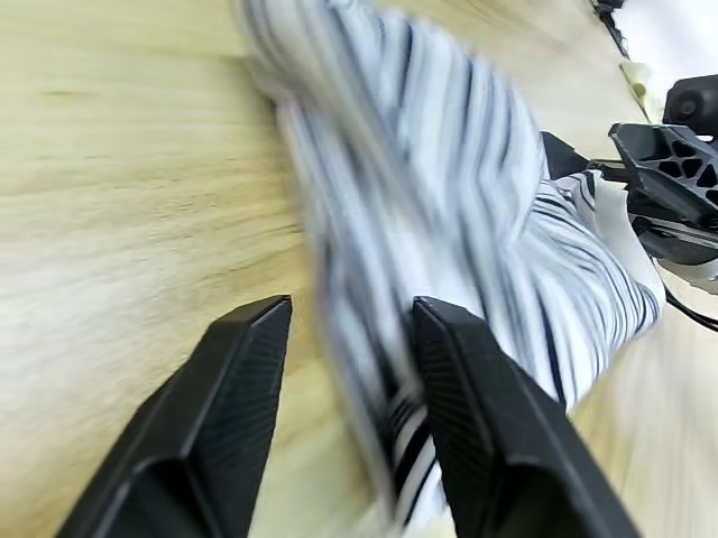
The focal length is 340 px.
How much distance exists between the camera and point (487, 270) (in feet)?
0.413

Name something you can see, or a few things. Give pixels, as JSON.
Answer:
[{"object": "striped cloth", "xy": [471, 224]}]

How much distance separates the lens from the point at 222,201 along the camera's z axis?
4.45 inches

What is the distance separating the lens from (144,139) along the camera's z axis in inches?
4.21

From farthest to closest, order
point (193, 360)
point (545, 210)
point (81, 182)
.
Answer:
point (545, 210) → point (81, 182) → point (193, 360)

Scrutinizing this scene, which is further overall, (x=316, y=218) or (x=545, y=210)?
(x=545, y=210)

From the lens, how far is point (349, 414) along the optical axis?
0.355ft

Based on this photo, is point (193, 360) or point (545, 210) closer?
point (193, 360)

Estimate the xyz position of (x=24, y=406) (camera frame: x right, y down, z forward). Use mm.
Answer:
(-76, 27, 75)

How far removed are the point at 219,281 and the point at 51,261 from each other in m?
0.040

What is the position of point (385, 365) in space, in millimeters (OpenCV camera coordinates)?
(7, 25, 106)

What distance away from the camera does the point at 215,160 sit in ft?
0.380

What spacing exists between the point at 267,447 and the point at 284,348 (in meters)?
0.025

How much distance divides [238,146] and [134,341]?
0.075 m

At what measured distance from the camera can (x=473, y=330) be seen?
0.072 metres

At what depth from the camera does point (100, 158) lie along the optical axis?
99 mm

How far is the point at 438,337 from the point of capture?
0.075 m

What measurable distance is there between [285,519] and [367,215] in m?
0.092
